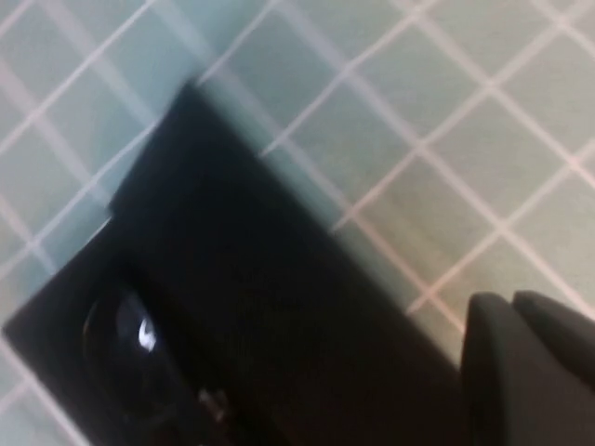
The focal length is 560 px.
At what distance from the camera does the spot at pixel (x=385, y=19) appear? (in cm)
That's 26.5 centimeters.
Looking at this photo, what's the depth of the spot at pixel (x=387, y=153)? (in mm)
Approximately 255 millimeters.
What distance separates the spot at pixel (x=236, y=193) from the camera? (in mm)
It's 266 millimeters away.
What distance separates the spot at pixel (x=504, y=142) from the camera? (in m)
About 0.246 meters from the camera.
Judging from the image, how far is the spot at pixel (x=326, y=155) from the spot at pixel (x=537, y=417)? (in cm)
Roughly 20.2 centimeters in a straight line.
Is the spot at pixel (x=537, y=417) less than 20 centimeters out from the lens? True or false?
true
